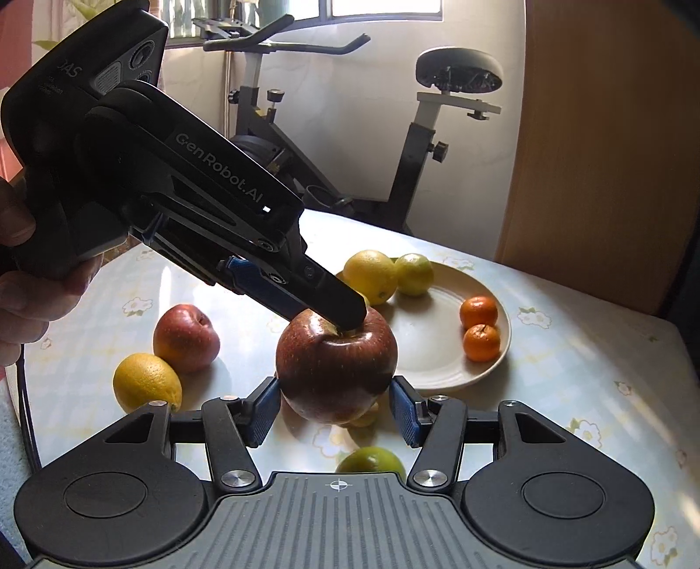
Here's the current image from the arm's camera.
grip width for the apple at <331, 376>: 5.1 cm
more distant of the green fruit at <368, 459> / the exercise bike at <455, 70>: The exercise bike
direct distance the exercise bike at <455, 70>–the green fruit at <368, 459>: 70.5 cm
the green-yellow fruit at <414, 269>-the apple at <331, 376> closer to camera: The apple
